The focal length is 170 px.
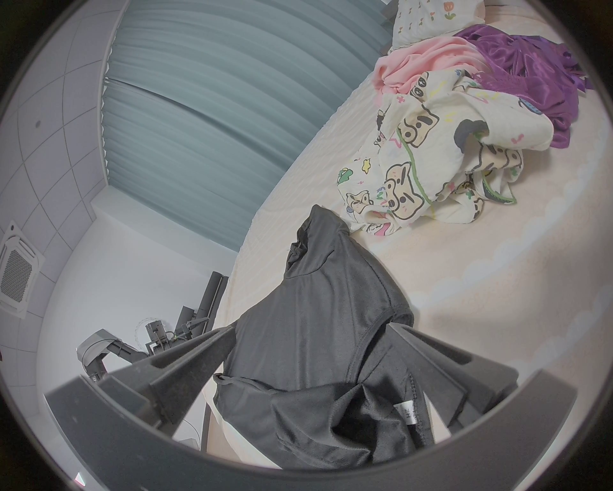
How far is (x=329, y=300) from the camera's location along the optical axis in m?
0.208

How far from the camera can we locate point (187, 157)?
141.0 centimetres

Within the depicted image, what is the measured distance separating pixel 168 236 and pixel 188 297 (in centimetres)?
98.6

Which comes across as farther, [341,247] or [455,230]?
[341,247]

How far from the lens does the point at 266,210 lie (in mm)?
1082

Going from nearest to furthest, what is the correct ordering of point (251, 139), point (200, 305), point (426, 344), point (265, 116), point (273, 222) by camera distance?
point (426, 344)
point (273, 222)
point (265, 116)
point (251, 139)
point (200, 305)

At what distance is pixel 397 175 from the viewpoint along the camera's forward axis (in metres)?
0.133

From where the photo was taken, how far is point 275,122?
1.184 metres

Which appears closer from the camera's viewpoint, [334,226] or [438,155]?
[438,155]

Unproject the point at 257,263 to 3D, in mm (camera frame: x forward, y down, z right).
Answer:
(638, 69, -195)

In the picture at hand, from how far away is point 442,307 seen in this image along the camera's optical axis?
103mm

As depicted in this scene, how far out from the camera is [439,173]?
3.73 inches

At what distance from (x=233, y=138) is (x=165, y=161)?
0.943 metres

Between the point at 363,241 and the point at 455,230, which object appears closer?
the point at 455,230

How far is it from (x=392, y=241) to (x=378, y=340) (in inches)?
4.07

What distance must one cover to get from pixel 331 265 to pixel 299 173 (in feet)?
2.068

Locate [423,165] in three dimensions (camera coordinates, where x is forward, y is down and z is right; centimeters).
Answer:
(10.6, -6.3, 9.2)

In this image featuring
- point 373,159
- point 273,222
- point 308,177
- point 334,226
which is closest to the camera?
point 373,159

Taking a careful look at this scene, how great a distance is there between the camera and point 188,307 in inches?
77.61

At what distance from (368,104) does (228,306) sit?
41.05 inches

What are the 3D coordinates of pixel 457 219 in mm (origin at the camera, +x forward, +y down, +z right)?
(115, -24, 135)

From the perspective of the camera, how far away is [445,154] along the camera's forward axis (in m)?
0.084

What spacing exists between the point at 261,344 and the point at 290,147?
4.941 ft
